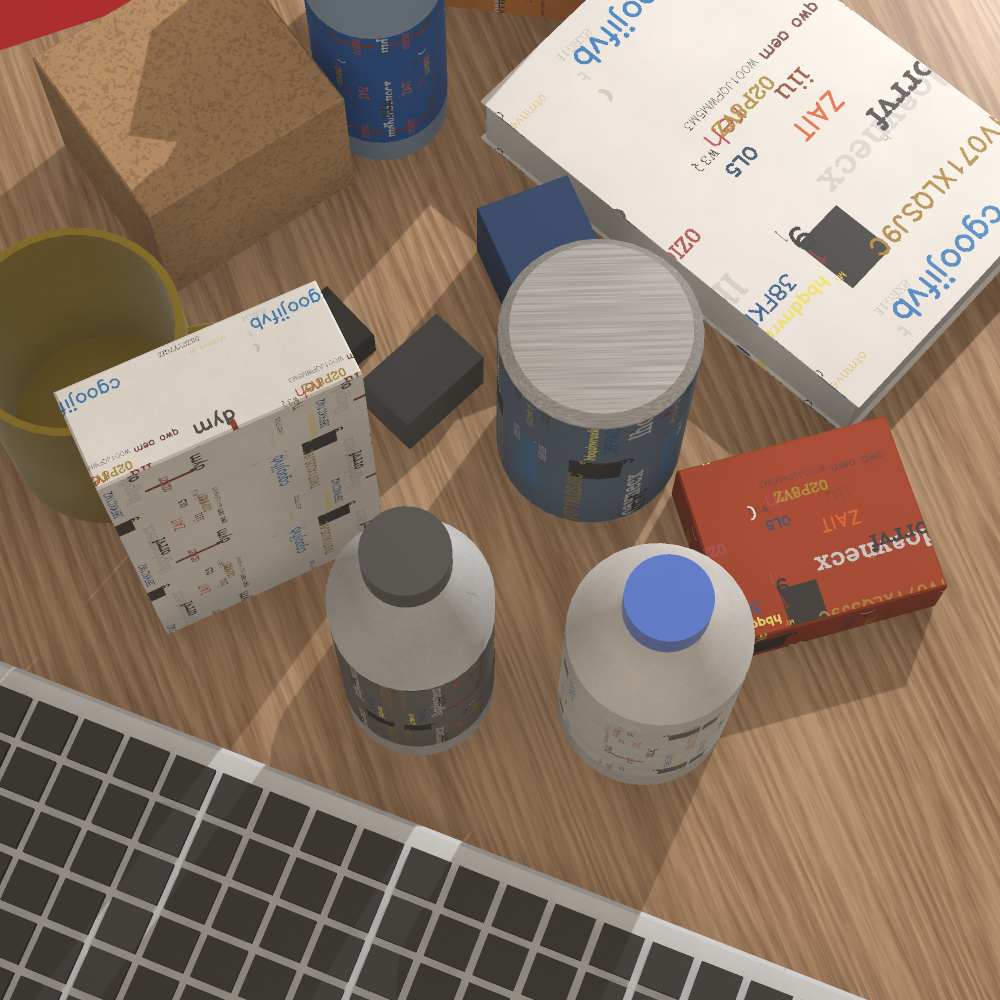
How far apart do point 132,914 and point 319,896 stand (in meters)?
0.068

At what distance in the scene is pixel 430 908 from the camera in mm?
811

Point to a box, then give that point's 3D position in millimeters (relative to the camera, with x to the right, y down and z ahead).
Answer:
(814, 532), at (121, 12, 846)

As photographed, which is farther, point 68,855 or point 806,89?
point 806,89

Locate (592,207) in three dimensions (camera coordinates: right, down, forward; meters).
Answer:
(0.038, -0.120, 0.906)

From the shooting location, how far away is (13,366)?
0.869 metres

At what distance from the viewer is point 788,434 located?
0.889 m

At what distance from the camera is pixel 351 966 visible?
0.800m

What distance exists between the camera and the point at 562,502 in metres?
0.854

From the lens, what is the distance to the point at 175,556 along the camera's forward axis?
787 mm

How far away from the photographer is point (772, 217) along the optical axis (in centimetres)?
88.7

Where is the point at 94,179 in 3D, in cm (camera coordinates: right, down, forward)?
(-16.8, -13.3, 91.3)

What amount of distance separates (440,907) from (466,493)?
6.60 inches

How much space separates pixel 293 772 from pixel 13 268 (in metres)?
0.217

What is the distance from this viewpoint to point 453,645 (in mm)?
733

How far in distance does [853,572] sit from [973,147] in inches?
7.46

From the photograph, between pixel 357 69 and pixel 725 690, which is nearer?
pixel 725 690

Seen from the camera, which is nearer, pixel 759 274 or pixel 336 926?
pixel 336 926
